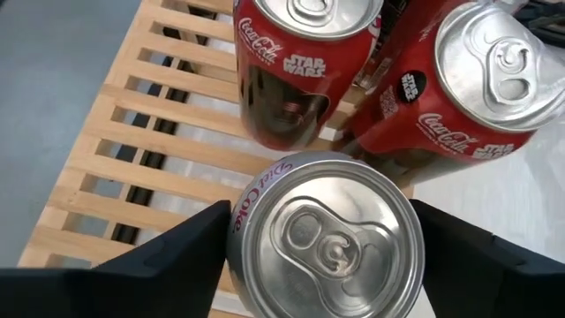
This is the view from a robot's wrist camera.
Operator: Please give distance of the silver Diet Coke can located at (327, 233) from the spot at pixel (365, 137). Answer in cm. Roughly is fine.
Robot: 9 cm
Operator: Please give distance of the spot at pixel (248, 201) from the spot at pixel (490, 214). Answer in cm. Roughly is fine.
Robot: 45 cm
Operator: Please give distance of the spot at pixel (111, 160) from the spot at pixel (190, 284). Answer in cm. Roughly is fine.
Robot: 16 cm
